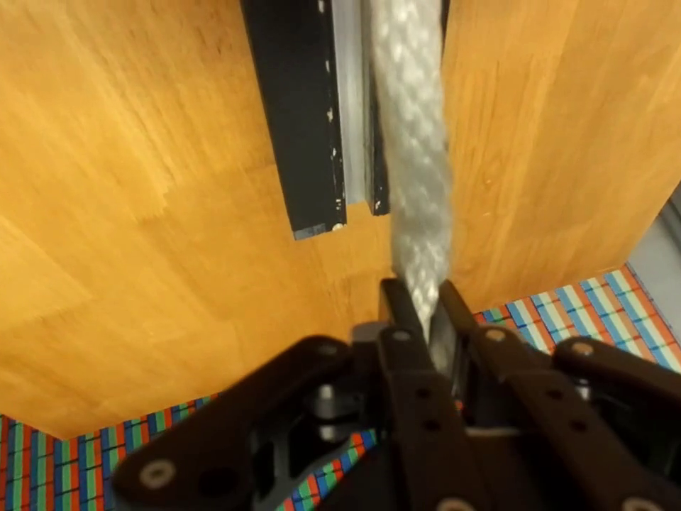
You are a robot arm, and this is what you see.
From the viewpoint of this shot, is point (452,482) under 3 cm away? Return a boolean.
False
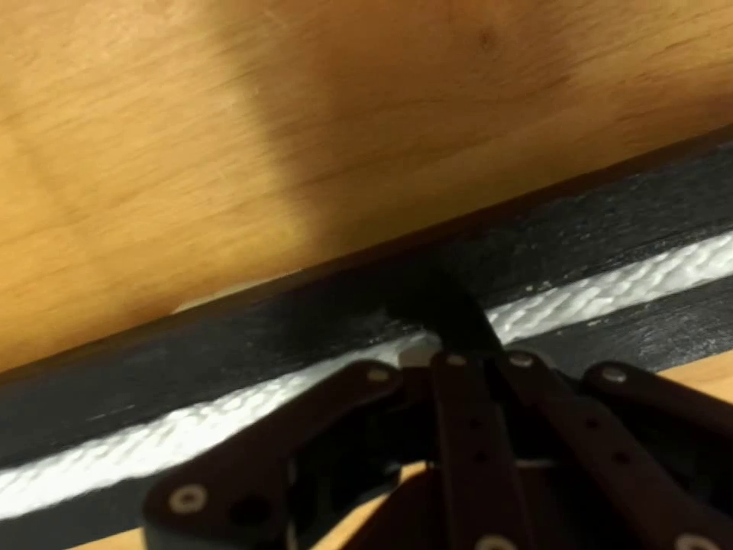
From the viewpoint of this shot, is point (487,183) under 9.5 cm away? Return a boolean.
False
